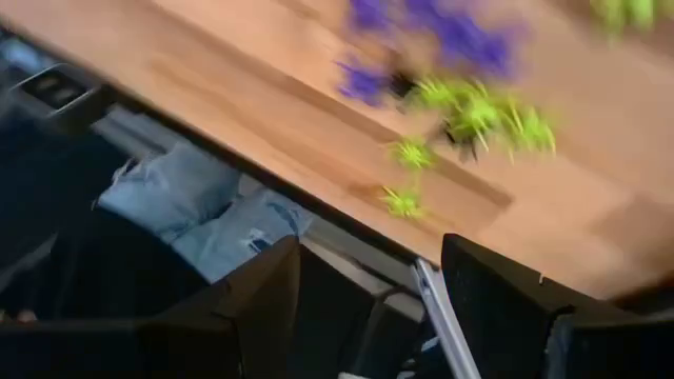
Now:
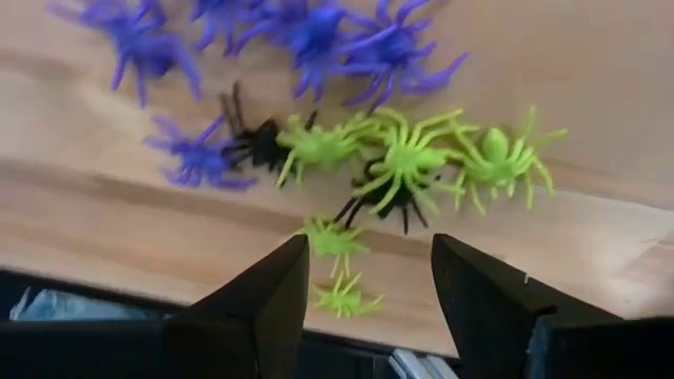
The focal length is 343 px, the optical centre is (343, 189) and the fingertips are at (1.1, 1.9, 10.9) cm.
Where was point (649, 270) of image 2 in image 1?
[609, 238]
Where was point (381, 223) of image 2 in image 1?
[449, 151]
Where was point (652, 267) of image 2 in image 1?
[610, 234]
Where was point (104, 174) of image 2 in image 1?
[295, 76]
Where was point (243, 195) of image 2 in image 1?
[372, 110]
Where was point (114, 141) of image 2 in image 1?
[316, 59]
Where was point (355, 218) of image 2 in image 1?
[434, 143]
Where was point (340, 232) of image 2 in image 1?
[422, 150]
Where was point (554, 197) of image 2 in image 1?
[555, 159]
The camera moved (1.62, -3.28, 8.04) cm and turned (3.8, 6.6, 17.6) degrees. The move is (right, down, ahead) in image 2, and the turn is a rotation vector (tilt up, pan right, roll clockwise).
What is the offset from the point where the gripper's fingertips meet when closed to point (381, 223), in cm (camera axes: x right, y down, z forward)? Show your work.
In image 1: (449, 151)
Lens distortion: small
Without the rotation = (449, 151) rotated by (-3.8, -6.6, -17.6) degrees = (395, 151)
Shift in y = 151 - 223 = -72 px
Pixels from centre = 151 - 189 = -38 px
Depth = (focal length · move down - pixels from centre · move ahead) / shift = (343 · (-3.28) - (-38) · 8.04) / (-72) = (-1125.04 - (-305.52)) / (-72) = -819.52 / (-72) = 11.4 cm
Right of the camera = (x - centre x) · depth / focal length = (381 - 343) · 11.4 / 343 = 1.3 cm
Down from the camera = (y - centre y) · depth / focal length = (223 - 189) · 11.4 / 343 = 1.1 cm
Offset = (right, down, depth) - fingertips = (1.3, 1.1, 11.4) - (1.1, 1.9, 10.9) = (0.2, -0.8, 0.5) cm
Would the fingertips close on that exact spot? maybe
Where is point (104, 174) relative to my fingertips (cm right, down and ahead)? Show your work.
In image 1: (295, 76)
Lens distortion: small
Without the rotation = (295, 76) rotated by (-3.8, -6.6, -17.6) degrees = (227, 123)
Shift in x = 227 - 104 = 123 px
Pixels from centre = 227 - 343 = -116 px
Depth = (focal length · move right - pixels from centre · move ahead) / shift = (343 · 1.62 - (-116) · 8.04) / 123 = (555.66 - (-932.64)) / 123 = 1488.3 / 123 = 12.1 cm
Right of the camera = (x - centre x) · depth / focal length = (104 - 343) · 12.1 / 343 = -8.4 cm
Down from the camera = (y - centre y) · depth / focal length = (174 - 189) · 12.1 / 343 = -0.5 cm
Offset = (right, down, depth) - fingertips = (-8.4, -0.5, 12.1) - (1.1, 1.9, 10.9) = (-9.5, -2.4, 1.2) cm
Would the fingertips close on that exact spot? no
